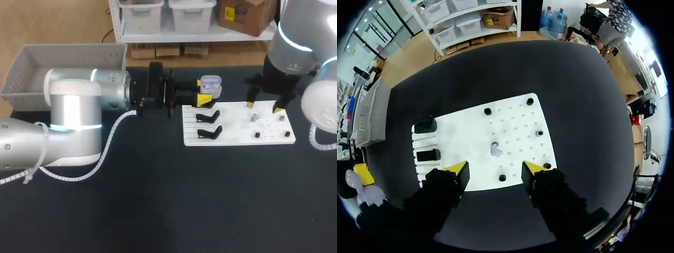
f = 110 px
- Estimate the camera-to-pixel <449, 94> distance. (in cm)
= 23.2
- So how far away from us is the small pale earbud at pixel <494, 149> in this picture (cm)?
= 16.0
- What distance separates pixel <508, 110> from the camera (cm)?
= 20.4
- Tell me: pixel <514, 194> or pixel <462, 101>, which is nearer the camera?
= pixel <514, 194>
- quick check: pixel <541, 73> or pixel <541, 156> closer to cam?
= pixel <541, 156>
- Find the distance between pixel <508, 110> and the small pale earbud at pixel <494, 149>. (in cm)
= 7.9
